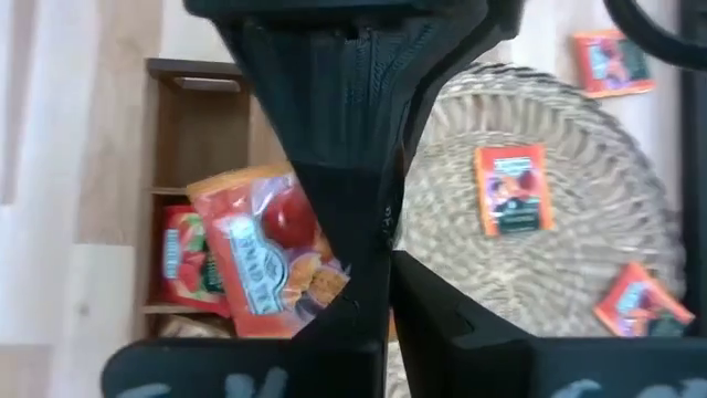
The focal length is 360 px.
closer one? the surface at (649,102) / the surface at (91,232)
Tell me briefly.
the surface at (91,232)
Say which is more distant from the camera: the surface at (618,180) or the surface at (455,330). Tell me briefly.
The surface at (618,180) is the farther one.
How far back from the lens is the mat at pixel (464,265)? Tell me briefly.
About 307 mm.
